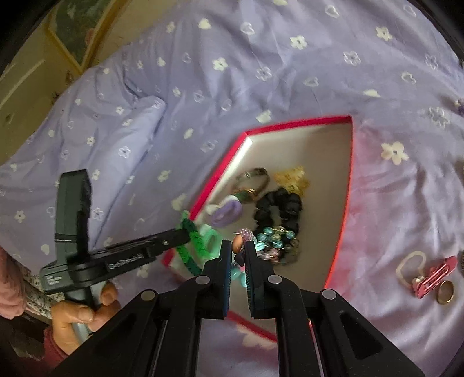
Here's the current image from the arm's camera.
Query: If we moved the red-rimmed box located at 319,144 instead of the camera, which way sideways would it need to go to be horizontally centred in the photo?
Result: left
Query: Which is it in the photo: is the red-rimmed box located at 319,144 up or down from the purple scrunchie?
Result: up
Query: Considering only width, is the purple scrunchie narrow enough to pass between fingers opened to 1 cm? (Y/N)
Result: N
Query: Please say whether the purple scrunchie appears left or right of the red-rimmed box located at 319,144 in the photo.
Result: left
